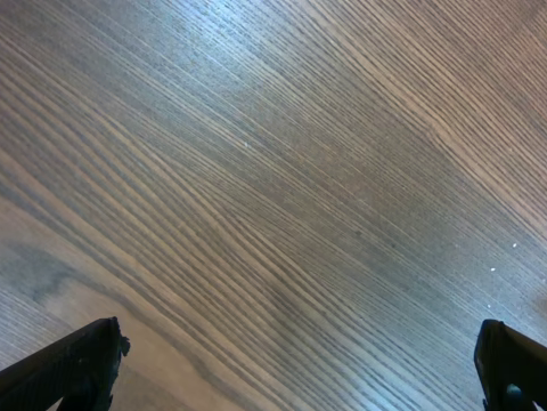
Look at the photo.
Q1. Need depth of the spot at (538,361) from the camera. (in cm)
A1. 6.7 cm

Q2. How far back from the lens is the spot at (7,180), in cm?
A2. 26.9 cm

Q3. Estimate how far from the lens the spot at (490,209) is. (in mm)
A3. 240 mm

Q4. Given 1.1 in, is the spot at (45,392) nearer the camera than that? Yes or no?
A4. No

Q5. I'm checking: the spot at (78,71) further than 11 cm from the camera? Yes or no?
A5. Yes

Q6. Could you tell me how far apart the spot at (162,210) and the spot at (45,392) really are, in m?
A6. 0.196 m

